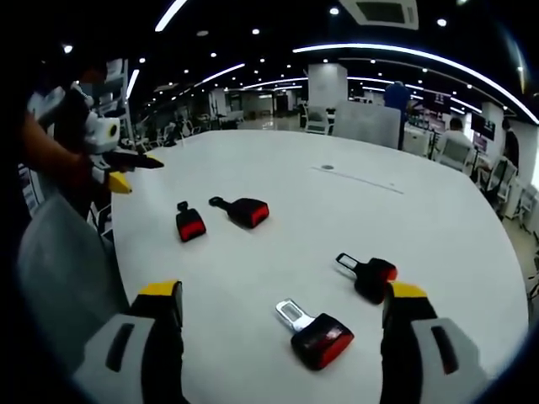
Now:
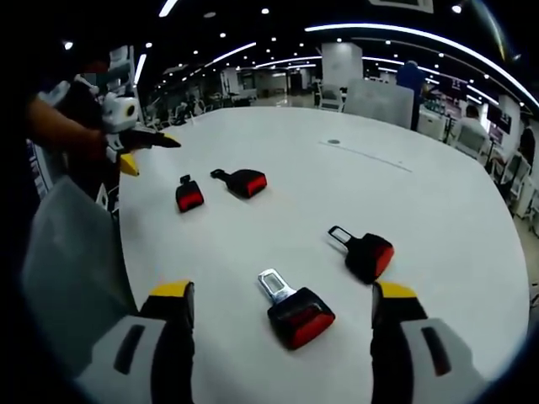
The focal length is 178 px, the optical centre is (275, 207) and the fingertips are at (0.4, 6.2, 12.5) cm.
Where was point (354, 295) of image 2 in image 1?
[366, 316]
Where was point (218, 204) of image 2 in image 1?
[220, 234]
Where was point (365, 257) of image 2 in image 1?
[372, 280]
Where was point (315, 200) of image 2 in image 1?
[317, 228]
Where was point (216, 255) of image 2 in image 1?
[227, 286]
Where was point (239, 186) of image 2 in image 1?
[241, 215]
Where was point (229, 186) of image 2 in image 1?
[230, 215]
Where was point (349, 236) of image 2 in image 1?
[356, 262]
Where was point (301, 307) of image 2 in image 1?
[323, 332]
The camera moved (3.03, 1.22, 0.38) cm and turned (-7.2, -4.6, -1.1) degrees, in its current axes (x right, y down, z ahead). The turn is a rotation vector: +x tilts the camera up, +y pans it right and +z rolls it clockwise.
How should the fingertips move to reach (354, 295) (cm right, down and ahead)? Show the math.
Match in image 1: (366, 316)
Lens distortion: too large to triangulate
Depth by eye ≈ 15.8 cm
Right of the camera ≈ 8.4 cm
Down from the camera ≈ 9.4 cm
From the fingertips = (right, down, depth) − fingertips = (8.4, 9.4, 15.8) − (0.4, 6.2, 12.5) = (8.0, 3.2, 3.3) cm
Would closing now pinch that exact spot? no
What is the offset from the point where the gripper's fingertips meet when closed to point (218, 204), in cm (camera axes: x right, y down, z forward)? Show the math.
Match in image 1: (220, 234)
Lens distortion: small
With the camera's turn undone = (220, 234) rotated by (7.2, 4.6, 1.1) degrees = (236, 210)
Disparity in x = 236 − 218 = 18 px
Pixels from centre = 236 − 275 = -39 px
Depth = (focal length × move right − pixels from centre × move ahead) / disparity = (178 × 3.03 − (-39) × 0.38) / 18 = (539.34 − (-14.82)) / 18 = 554.16 / 18 = 30.8 cm
Right of the camera ≈ -10.2 cm
Down from the camera ≈ -0.4 cm
From the fingertips = (right, down, depth) − fingertips = (-10.2, -0.4, 30.8) − (0.4, 6.2, 12.5) = (-10.6, -6.6, 18.3) cm
Would closing now pinch that exact spot? no
